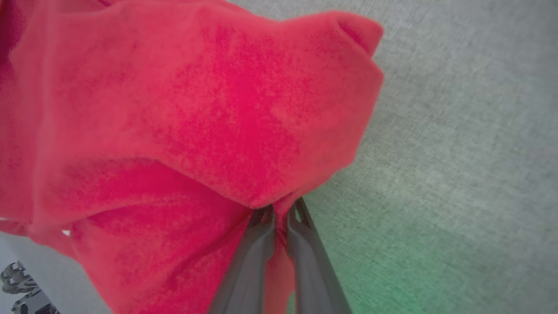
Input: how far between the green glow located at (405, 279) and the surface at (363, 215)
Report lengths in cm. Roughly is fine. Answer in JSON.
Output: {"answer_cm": 3}
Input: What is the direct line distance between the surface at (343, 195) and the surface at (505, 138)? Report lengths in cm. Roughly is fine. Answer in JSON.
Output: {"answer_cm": 8}
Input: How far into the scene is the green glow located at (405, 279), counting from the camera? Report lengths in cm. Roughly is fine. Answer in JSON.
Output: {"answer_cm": 9}
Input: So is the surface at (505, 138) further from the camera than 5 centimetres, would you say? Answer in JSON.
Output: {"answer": true}
